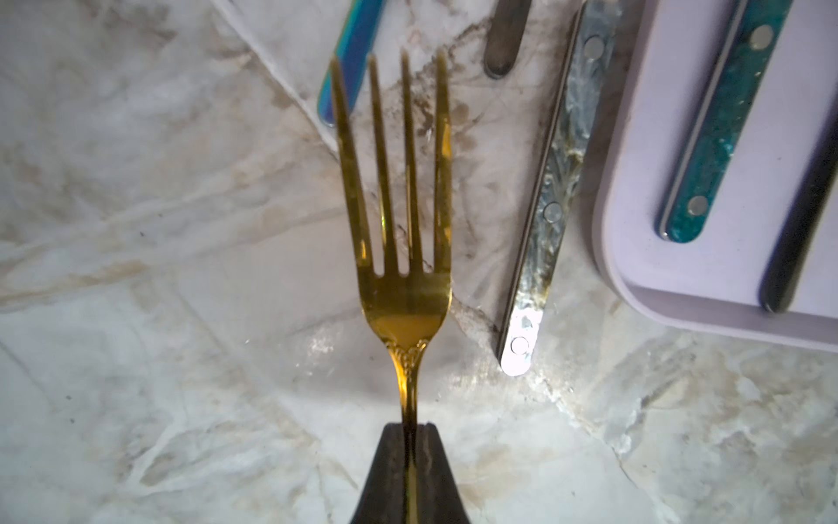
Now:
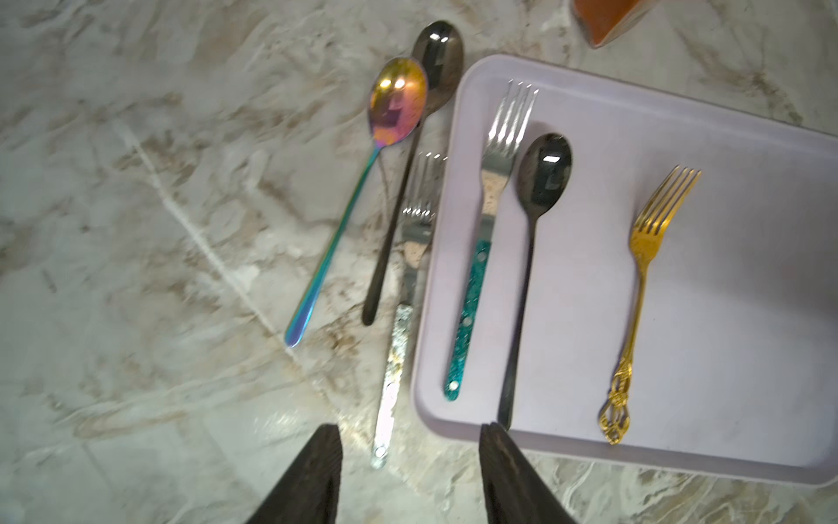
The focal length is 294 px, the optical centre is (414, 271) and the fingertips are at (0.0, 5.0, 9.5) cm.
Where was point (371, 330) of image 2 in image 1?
[505, 91]
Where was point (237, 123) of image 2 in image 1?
out of view
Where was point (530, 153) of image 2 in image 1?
out of view
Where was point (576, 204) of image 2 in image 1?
out of view
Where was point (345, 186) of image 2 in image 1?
out of view
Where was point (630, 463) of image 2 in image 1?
out of view
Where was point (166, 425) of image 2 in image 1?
[113, 288]
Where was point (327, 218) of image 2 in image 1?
out of view
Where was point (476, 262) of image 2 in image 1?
out of view
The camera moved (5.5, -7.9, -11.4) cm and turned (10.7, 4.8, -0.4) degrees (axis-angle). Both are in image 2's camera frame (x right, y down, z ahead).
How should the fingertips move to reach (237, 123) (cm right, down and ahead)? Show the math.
In image 1: out of view, so can't triangulate
Estimated depth ≈ 21.6 cm
Right of the camera ≈ -13.0 cm
Down from the camera ≈ -10.2 cm
From the fingertips = (right, down, depth) - fingertips = (-13.0, -10.2, 21.6) - (0.0, 5.0, 9.5) = (-13.0, -15.2, 12.1) cm
Is that point where the fingertips would close? no
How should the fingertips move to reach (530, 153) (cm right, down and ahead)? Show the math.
In image 1: out of view, so can't triangulate
Estimated depth ≈ 21.5 cm
Right of the camera ≈ 8.6 cm
Down from the camera ≈ -8.1 cm
From the fingertips = (right, down, depth) - fingertips = (8.6, -8.1, 21.5) - (0.0, 5.0, 9.5) = (8.6, -13.1, 12.0) cm
Is that point where the fingertips would close? no
